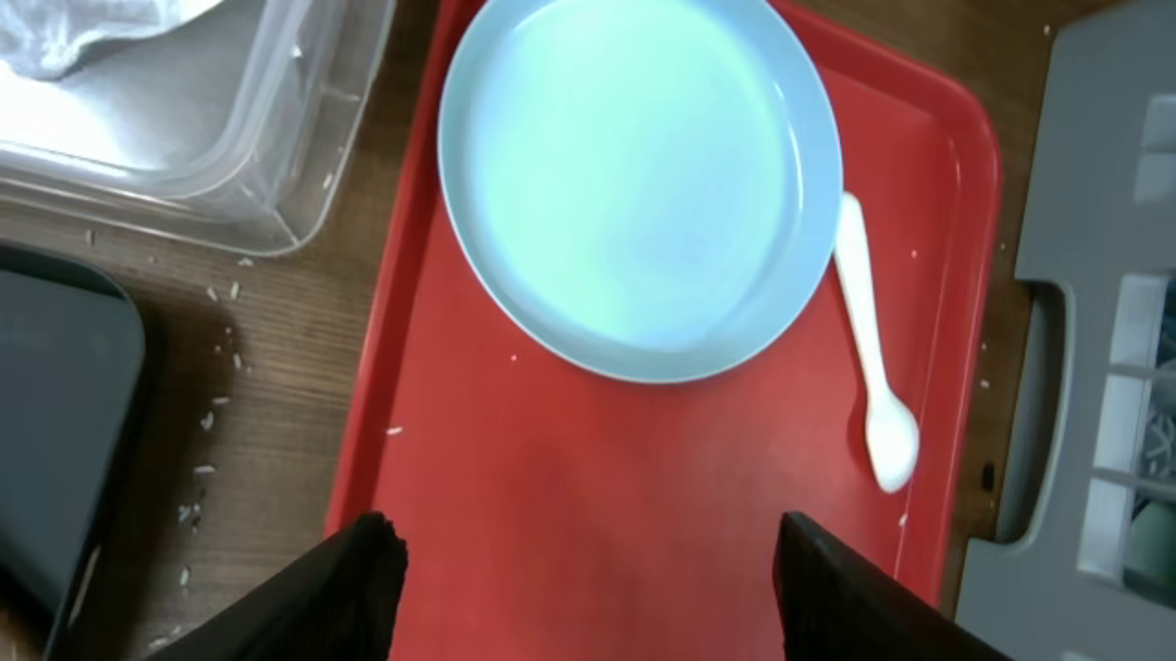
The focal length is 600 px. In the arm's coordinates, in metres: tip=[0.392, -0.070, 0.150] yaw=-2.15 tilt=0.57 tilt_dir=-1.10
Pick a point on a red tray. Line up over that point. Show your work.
Red tray: pixel (585, 494)
Where the gripper would land: (467, 425)
Offset right in the image ~ 0.051 m
Offset up in the image ~ -0.032 m
Image right, in the arm's axes = (cos(yaw), sin(yaw)) = (cos(-2.15), sin(-2.15)) = (-0.547, -0.837)
Image up, in the arm's axes = (-sin(yaw), cos(yaw)) = (0.837, -0.547)
Move = offset right * image right + offset up * image up = 0.051 * (-0.547, -0.837) + (-0.032) * (0.837, -0.547) = (-0.055, -0.025) m
Target = tip + move = (0.392, -0.070) + (-0.055, -0.025) = (0.337, -0.095) m
Length of the move = sqrt((-0.055)**2 + (-0.025)**2) = 0.060 m
Already lined up (within 0.02 m)? 0.060 >= 0.02, so no
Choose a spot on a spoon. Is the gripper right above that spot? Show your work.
Spoon: pixel (892, 425)
Where the gripper would land: (467, 425)
Offset right in the image ~ 0.212 m
Offset up in the image ~ -0.005 m
Image right, in the arm's axes = (cos(yaw), sin(yaw)) = (cos(-2.15), sin(-2.15)) = (-0.547, -0.837)
Image up, in the arm's axes = (-sin(yaw), cos(yaw)) = (0.837, -0.547)
Move = offset right * image right + offset up * image up = 0.212 * (-0.547, -0.837) + (-0.005) * (0.837, -0.547) = (-0.120, -0.175) m
Target = tip + move = (0.392, -0.070) + (-0.120, -0.175) = (0.272, -0.245) m
Length of the move = sqrt((-0.120)**2 + (-0.175)**2) = 0.212 m
Lined up (within 0.02 m)? 0.212 >= 0.02, so no
